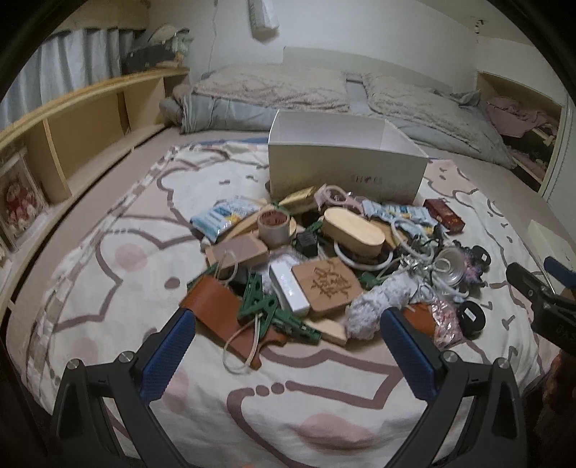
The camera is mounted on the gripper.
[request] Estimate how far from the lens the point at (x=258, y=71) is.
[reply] Looks like 79.8 cm.
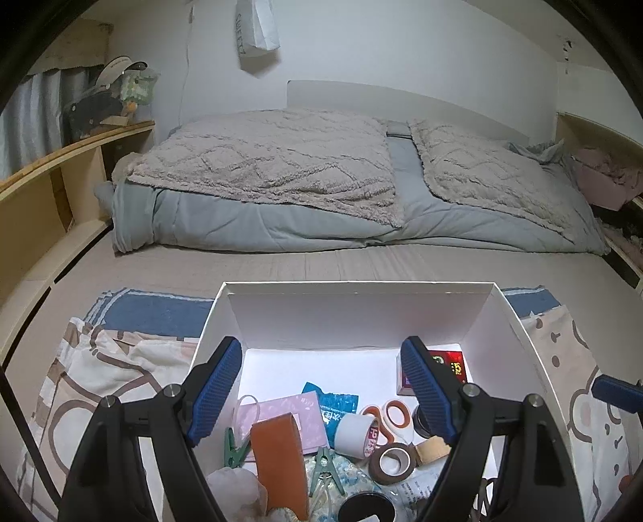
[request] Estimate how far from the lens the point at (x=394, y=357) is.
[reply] Looks like 29.5 cm.
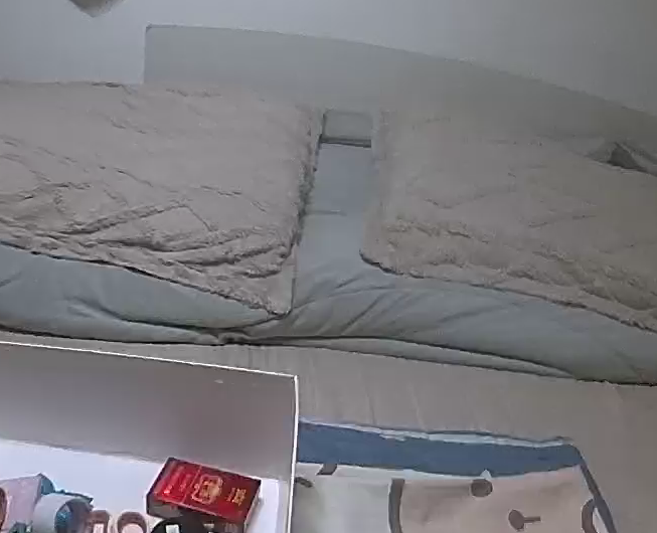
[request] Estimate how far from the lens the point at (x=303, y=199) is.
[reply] Looks like 98.4 cm.
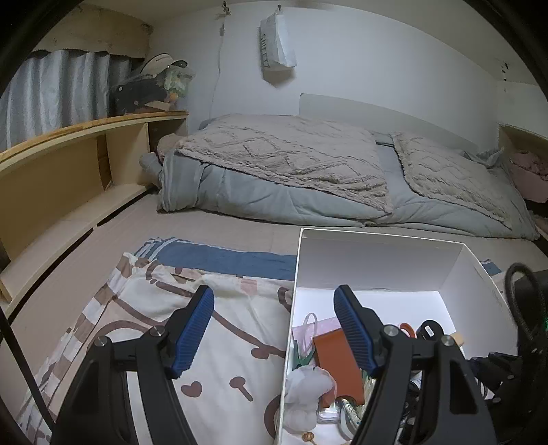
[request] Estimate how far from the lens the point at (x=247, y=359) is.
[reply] Looks like 23.4 cm.
